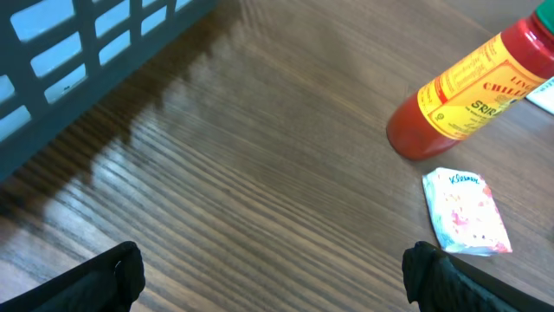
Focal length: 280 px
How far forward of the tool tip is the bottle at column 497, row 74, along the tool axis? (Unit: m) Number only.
0.13
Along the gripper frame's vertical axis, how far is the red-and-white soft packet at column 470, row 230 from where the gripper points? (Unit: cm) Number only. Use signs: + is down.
9
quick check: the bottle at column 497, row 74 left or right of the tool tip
right
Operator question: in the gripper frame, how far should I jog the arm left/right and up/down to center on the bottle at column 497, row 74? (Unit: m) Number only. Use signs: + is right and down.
0.15, -0.04
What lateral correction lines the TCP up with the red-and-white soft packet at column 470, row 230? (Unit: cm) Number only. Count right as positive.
16
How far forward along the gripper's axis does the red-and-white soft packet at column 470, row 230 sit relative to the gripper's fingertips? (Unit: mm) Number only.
112
